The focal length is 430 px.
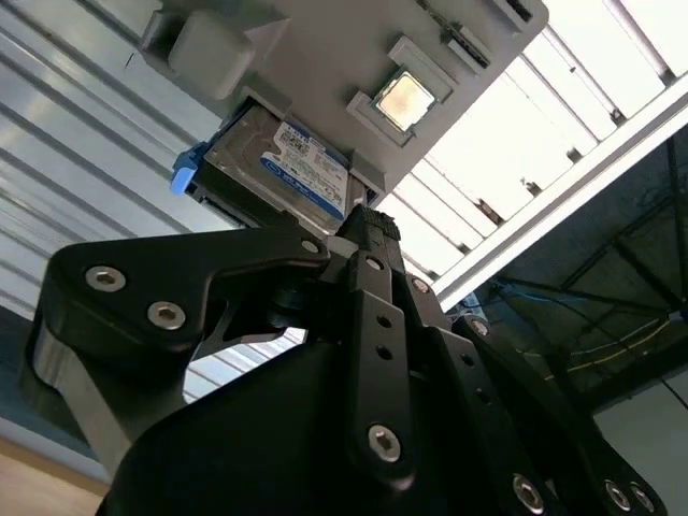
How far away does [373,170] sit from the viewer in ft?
1.121

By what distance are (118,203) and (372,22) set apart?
270 millimetres

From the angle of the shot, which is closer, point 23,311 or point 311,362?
point 311,362

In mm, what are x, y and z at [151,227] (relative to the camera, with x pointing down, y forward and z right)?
(-26, 400, -180)

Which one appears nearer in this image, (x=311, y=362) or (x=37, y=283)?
(x=311, y=362)

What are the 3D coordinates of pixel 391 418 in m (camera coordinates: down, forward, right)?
(0.027, 0.071, 0.008)

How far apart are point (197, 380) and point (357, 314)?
46.9 cm

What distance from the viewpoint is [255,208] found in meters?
0.213

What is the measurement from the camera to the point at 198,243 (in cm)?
9.6

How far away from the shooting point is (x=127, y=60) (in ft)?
1.061

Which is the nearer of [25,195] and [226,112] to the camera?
[226,112]

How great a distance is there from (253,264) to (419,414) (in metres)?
0.049

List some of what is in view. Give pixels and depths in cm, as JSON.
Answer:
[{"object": "small square chip", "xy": [404, 99], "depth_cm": 31.1}]

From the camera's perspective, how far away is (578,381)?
1.572 meters

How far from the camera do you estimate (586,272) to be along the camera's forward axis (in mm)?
1346

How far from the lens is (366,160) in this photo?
13.63 inches

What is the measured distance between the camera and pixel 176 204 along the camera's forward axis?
38.6 cm

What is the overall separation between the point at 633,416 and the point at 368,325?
182.9cm
